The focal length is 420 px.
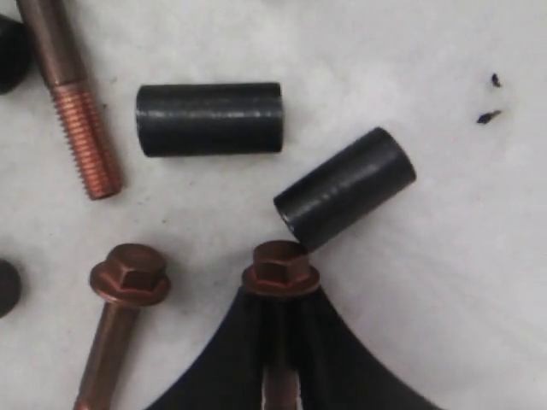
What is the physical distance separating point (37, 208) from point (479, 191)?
0.122m

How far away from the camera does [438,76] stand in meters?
0.111

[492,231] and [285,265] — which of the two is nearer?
[285,265]

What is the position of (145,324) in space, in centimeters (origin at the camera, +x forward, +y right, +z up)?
(12.4, -3.8, -3.9)

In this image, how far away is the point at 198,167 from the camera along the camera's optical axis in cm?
11.4

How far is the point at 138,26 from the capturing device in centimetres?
10.3

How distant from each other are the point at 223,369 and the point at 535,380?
11.7 cm

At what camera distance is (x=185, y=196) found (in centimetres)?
11.6

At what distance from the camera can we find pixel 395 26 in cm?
10.7

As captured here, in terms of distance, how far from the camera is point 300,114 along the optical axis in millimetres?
112

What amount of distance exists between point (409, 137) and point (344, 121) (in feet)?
0.061

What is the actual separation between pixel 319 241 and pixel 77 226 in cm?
6.6

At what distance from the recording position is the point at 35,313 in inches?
4.78

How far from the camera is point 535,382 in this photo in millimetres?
138

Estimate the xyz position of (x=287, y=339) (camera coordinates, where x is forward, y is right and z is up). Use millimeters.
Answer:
(102, 3, -36)

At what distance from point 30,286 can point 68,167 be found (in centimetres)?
3.7

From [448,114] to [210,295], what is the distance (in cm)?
8.4

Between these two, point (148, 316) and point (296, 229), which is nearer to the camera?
point (296, 229)

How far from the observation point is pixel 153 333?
125 millimetres

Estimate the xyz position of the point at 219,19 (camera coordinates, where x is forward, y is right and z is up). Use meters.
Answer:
(0.104, -0.014, 0.042)
